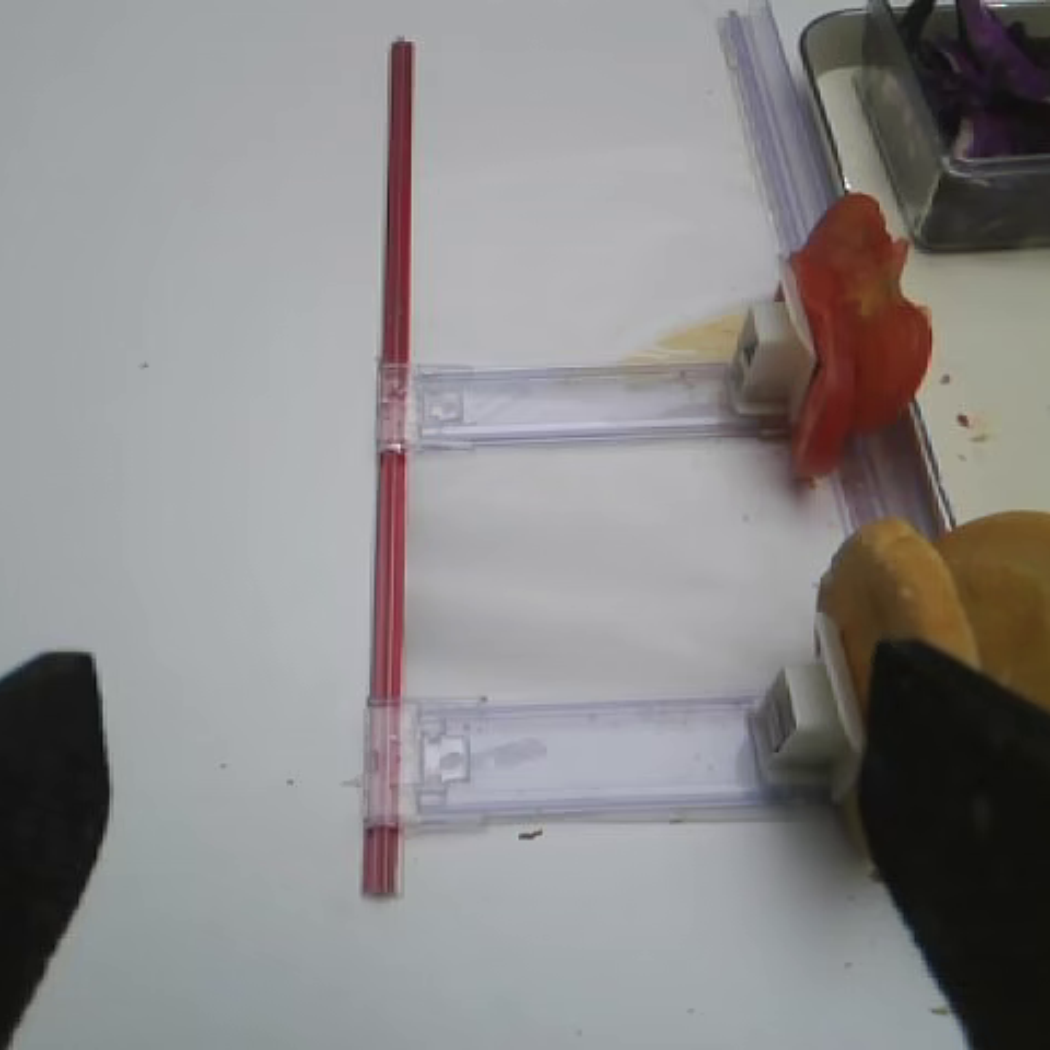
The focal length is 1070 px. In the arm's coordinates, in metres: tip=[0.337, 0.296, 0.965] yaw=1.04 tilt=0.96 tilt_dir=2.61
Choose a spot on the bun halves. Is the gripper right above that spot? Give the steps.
Bun halves: at (1024, 615)
Where the gripper would land: (474, 998)
Error right in the image ~ 0.143 m
Error up in the image ~ 0.079 m
Image right, in the arm's axes = (cos(yaw), sin(yaw)) = (cos(1.04), sin(1.04)) = (0.506, 0.862)
Image up, in the arm's axes = (-sin(yaw), cos(yaw)) = (-0.862, 0.506)
Move = error right * image right + error up * image up = 0.143 * (0.506, 0.862) + 0.079 * (-0.862, 0.506) = (0.004, 0.163) m
Target = tip + move = (0.337, 0.296) + (0.004, 0.163) = (0.341, 0.459) m
Length of the move = sqrt(0.004**2 + 0.163**2) = 0.163 m
Lined up (within 0.02 m)? 0.163 >= 0.02, so no
